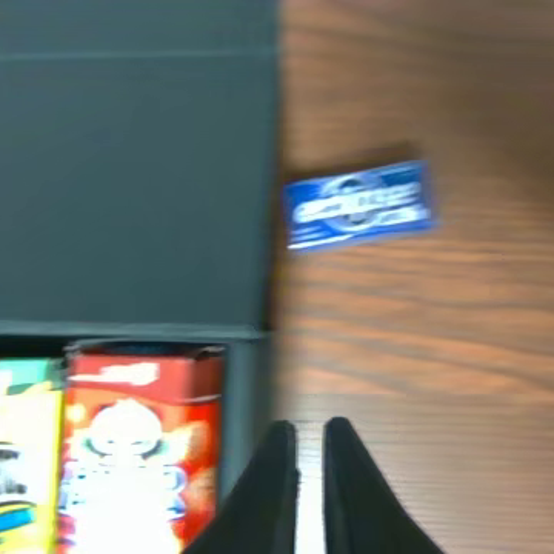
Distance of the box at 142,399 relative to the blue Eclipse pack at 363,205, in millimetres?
They're about 151 millimetres apart.

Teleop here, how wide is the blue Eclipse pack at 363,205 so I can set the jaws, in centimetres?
3.7 centimetres or so.

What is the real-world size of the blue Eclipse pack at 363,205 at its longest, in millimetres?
I make the blue Eclipse pack at 363,205 about 77 millimetres.

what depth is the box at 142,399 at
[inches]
9.6 inches.

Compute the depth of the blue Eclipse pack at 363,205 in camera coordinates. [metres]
Around 0.270 metres.

